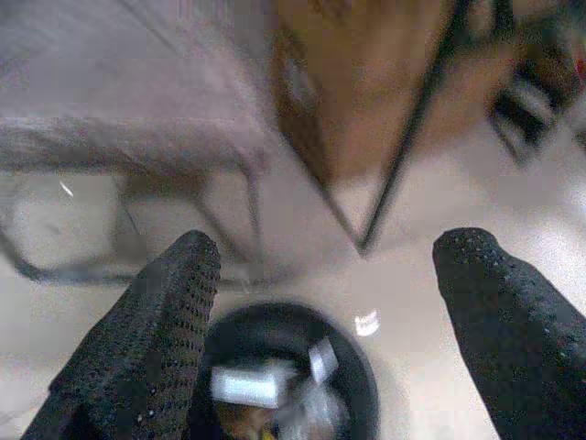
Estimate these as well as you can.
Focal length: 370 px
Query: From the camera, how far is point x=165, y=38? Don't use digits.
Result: fifty-one centimetres
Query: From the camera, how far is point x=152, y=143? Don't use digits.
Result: forty-two centimetres
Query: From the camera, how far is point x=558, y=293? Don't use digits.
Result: seven centimetres
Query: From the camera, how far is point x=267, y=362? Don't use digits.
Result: fifty-seven centimetres
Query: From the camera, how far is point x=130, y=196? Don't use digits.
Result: eighty-eight centimetres
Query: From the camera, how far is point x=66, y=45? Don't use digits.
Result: fifty centimetres
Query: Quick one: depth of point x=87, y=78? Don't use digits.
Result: forty-six centimetres
